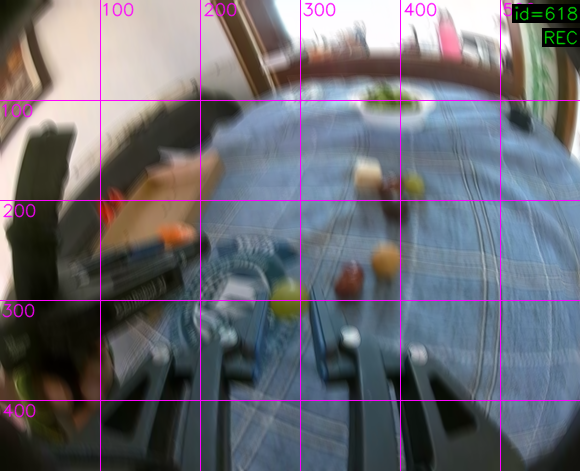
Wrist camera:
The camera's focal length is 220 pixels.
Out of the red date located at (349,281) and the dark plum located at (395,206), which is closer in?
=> red date
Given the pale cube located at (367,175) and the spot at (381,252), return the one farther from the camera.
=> pale cube located at (367,175)
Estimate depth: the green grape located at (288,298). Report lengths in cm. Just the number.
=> 11.4
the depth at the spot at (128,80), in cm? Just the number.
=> 83.6
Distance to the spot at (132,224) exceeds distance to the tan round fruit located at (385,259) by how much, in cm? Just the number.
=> 19.7
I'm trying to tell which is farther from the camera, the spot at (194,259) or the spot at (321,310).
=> spot at (194,259)
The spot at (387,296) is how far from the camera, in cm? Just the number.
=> 15.8
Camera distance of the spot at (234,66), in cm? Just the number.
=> 123.8
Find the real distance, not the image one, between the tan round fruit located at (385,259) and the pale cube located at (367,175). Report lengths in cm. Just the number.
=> 10.6
